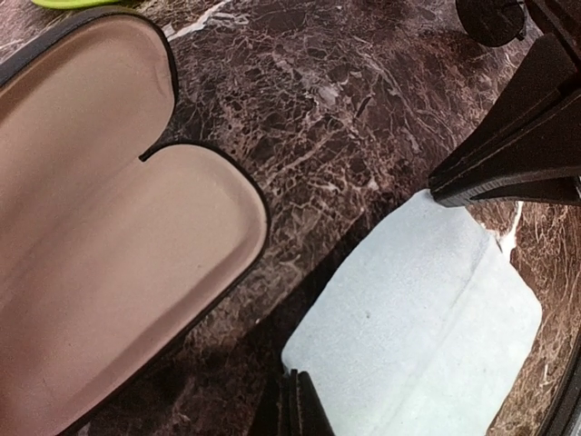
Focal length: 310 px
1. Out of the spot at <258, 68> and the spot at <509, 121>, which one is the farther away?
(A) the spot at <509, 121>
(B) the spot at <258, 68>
B
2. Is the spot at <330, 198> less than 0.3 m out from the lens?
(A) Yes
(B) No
A
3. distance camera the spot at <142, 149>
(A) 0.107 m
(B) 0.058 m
A
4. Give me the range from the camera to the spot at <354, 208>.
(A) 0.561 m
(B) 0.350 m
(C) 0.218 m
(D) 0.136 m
D
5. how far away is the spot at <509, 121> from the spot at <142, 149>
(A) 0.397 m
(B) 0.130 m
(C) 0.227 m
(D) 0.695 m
B
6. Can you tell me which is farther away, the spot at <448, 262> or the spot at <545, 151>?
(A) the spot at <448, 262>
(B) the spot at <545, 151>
A
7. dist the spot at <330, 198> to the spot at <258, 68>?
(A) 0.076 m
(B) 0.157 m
A
